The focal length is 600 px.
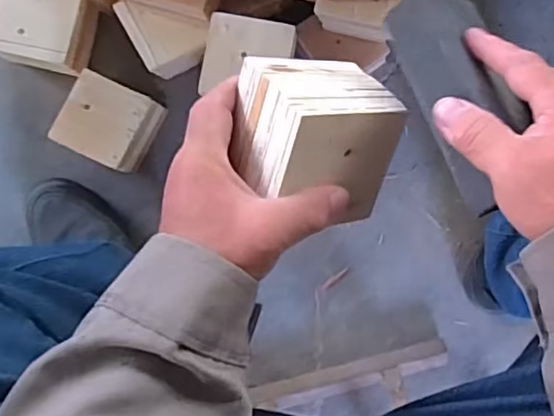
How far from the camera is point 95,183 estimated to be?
80.8 cm

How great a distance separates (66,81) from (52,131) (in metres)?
0.08

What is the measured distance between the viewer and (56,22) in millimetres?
754

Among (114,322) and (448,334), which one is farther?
(448,334)

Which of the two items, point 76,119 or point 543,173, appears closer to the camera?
point 543,173

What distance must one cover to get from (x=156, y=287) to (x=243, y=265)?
4.8 cm

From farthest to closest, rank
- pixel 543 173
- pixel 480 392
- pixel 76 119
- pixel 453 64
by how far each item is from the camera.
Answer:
pixel 76 119 > pixel 480 392 > pixel 453 64 > pixel 543 173

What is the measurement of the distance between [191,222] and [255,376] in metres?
0.48

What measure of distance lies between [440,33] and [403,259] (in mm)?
485

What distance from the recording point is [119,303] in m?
0.35

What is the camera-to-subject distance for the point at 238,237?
14.06 inches

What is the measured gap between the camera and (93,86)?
74.5 cm

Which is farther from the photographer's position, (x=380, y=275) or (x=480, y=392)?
(x=380, y=275)

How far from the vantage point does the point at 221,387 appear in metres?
0.36

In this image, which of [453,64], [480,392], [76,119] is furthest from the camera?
[76,119]

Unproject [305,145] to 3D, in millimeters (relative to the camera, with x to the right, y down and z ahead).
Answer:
(18, -37, 357)

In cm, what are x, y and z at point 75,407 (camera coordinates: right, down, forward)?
(-10.0, 10.0, 34.5)

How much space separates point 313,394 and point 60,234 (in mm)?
362

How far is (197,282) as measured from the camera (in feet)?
1.16

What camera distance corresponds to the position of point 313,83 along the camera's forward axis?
0.38 meters

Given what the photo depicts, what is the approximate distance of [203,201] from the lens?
365 mm

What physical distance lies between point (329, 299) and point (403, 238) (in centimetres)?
12.6

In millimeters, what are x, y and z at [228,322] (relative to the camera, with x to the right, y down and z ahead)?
(-26, 65, 367)
